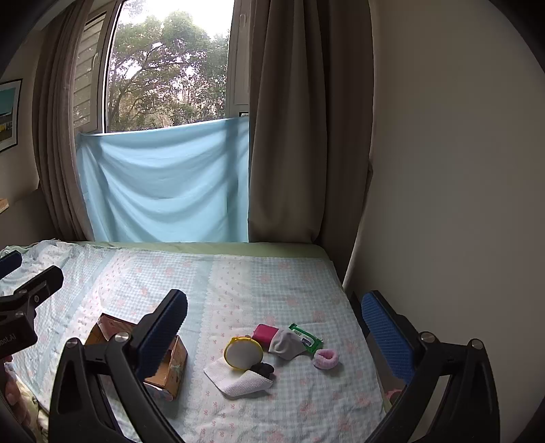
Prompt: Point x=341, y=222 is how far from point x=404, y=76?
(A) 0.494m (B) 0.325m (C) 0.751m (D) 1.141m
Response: (C) 0.751m

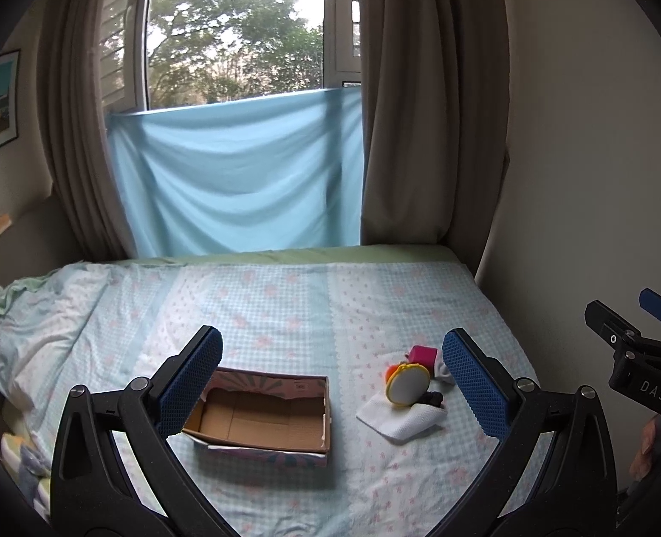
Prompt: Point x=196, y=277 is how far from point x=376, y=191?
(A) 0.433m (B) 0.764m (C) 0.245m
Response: (B) 0.764m

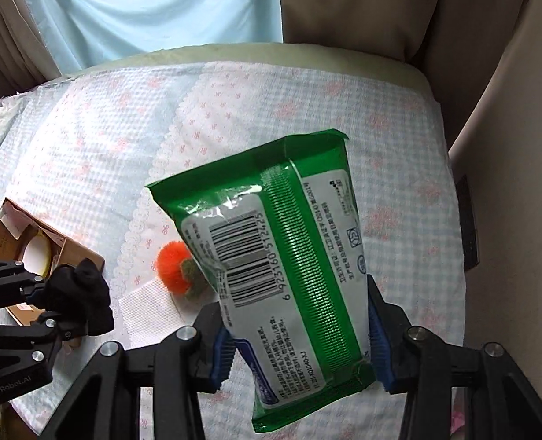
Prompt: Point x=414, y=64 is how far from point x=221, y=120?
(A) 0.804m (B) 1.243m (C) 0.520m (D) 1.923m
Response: (C) 0.520m

